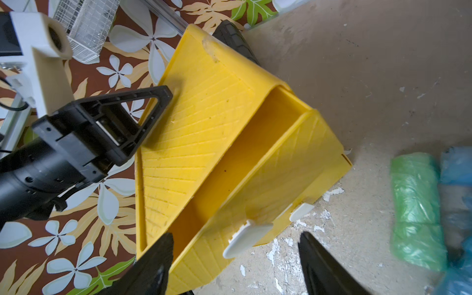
My fingers vs the green roll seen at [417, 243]: how far apart, left to right (centimetres)?
Answer:
With respect to the gripper tips, the lateral displacement of the green roll is 17.8 cm right.
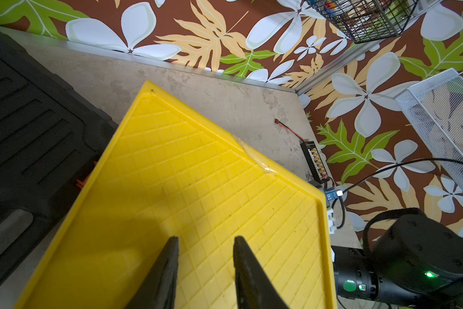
My fingers vs the black tool case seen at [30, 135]: how far apart, left to right (centimetres)?
Answer:
With respect to the gripper tips, the lateral displacement of the black tool case is 19.1 cm left.
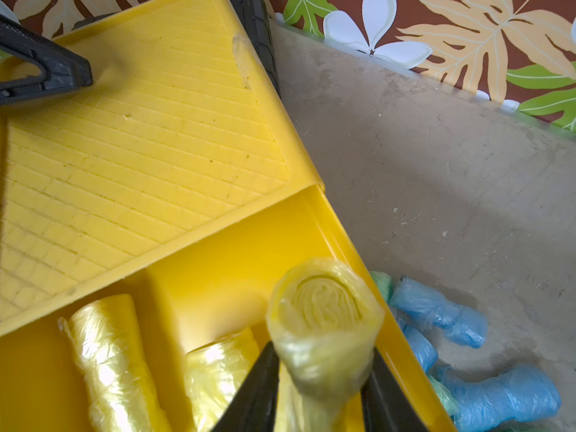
My fingers vs the yellow roll seen at [101, 329]: how far apart, left to right (centimetres)?
Answer:
With respect to the gripper tips, the lateral displacement of the yellow roll seen at [101, 329] is 13.1 cm left.
